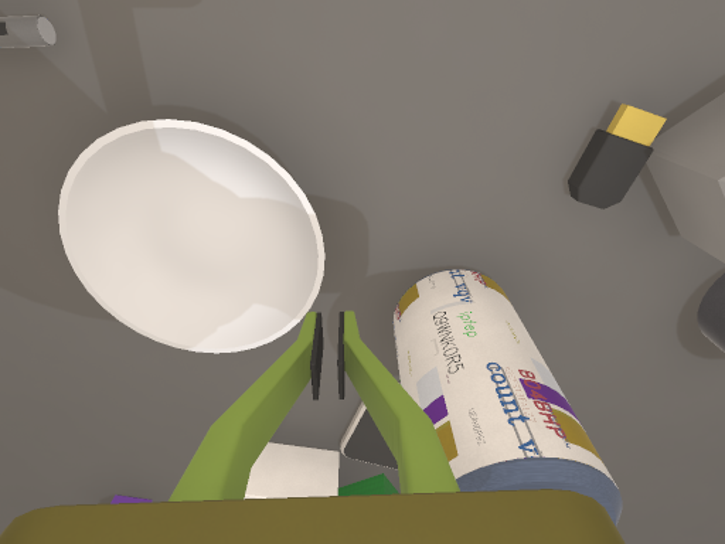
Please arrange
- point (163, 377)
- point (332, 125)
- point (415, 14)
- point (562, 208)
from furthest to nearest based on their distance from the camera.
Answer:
1. point (163, 377)
2. point (562, 208)
3. point (332, 125)
4. point (415, 14)

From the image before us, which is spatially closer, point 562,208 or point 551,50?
point 551,50

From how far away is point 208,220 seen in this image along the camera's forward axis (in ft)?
0.671

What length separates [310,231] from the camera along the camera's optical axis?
191 mm

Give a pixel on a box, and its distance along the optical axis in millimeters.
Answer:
(293, 472), 277 millimeters

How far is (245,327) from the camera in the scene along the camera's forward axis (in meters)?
0.221

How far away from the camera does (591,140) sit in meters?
0.190

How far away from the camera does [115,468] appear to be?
0.304 m

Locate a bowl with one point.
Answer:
[191, 235]

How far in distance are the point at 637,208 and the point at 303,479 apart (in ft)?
0.832

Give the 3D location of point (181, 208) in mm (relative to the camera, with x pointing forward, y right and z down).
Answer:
(201, -88, -31)

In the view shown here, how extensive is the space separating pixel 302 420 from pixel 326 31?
23.0 centimetres

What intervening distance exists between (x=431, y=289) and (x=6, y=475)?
343 mm

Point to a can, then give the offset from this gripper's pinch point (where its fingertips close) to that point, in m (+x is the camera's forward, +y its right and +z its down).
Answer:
(492, 391), offset (-0.020, 0.058, 0.020)

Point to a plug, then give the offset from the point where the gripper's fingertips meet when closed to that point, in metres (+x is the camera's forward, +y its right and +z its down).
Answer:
(615, 157), offset (0.018, 0.124, -0.073)

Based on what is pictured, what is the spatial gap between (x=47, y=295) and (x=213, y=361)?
0.096m

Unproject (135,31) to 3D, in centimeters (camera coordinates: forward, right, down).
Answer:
(16.8, -9.2, -9.7)

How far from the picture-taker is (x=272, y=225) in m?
0.206

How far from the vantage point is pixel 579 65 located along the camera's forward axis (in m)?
0.177

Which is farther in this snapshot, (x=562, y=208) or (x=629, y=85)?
(x=562, y=208)

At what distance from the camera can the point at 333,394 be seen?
27.1cm
